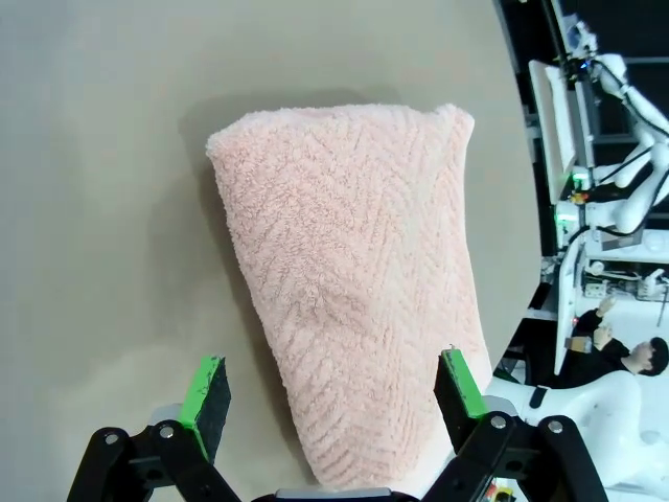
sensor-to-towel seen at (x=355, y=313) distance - 0.179 m
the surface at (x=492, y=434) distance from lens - 0.086 m
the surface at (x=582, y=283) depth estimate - 2.188 m
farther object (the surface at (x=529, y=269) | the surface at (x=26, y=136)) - the surface at (x=529, y=269)
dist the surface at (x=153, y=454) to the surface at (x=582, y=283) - 2.732 m
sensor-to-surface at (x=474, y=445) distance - 0.083 m
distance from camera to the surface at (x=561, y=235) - 1.495 m
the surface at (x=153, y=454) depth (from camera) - 0.090 m
